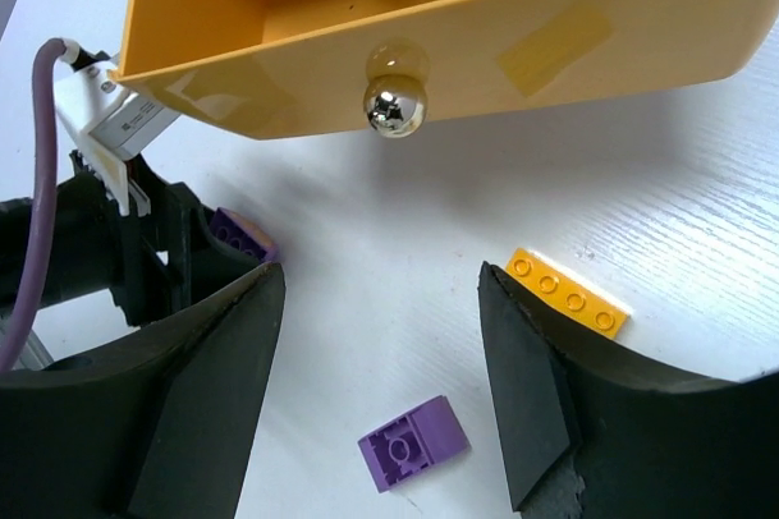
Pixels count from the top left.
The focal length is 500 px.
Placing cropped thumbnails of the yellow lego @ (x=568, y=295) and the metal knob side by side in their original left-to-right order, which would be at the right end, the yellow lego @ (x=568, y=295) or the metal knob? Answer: the yellow lego
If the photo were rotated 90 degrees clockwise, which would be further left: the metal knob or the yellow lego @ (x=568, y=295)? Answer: the yellow lego
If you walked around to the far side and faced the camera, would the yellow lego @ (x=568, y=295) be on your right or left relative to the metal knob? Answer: left
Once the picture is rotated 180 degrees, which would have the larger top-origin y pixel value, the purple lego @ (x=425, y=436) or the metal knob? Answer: the metal knob
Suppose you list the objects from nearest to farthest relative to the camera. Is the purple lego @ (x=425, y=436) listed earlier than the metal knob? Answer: no
